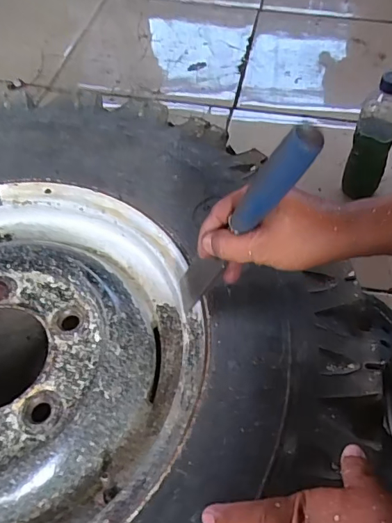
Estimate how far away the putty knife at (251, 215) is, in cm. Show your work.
Opposite edges: (317, 126), (181, 294)
Physical size parallel to the image plane ≈ 17.8 cm
Size in the image = √((317 - 181)² + (294 - 126)²) = 216 px
Focal length ≈ 450 px
Depth = focal length × physical size / size in the image = 450 × 17.8 / 216 = 37.1 cm
